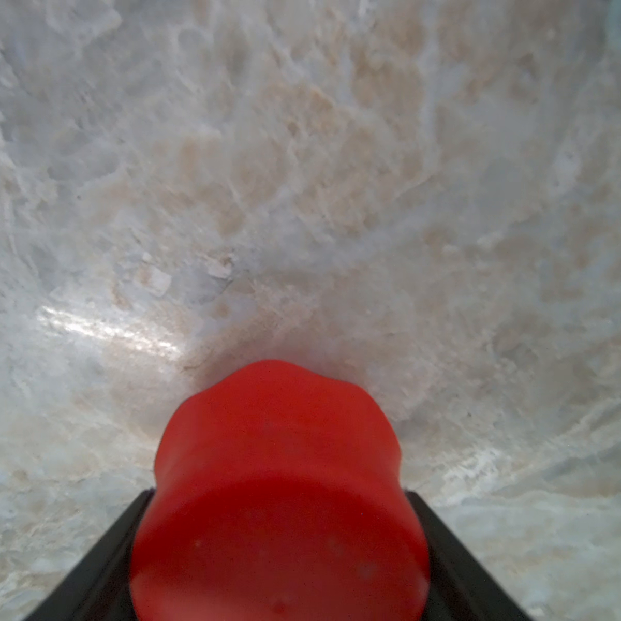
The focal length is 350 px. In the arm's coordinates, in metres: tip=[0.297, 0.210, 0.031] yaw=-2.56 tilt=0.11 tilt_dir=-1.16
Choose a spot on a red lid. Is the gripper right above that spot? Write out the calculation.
Red lid: at (280, 529)
Going straight down, the gripper lands at: (285, 455)
Error right in the picture: about -0.002 m
Error up in the picture: about 0.024 m (measured in the arm's xy plane; from this camera angle, the point appears below the landing spot)
Picture right, in the arm's axes = (cos(yaw), sin(yaw)) = (cos(-2.56), sin(-2.56)) = (-0.836, -0.549)
Picture up, in the arm's axes = (-sin(yaw), cos(yaw)) = (0.549, -0.836)
Move = error right * picture right + error up * picture up = -0.002 * (-0.836, -0.549) + 0.024 * (0.549, -0.836) = (0.015, -0.019) m
New position = tip + move = (0.297, 0.210) + (0.015, -0.019) = (0.312, 0.191) m
Length of the move = sqrt(0.015^2 + (-0.019)^2) = 0.024 m
Lined up (within 0.02 m)? 0.024 >= 0.02, so no
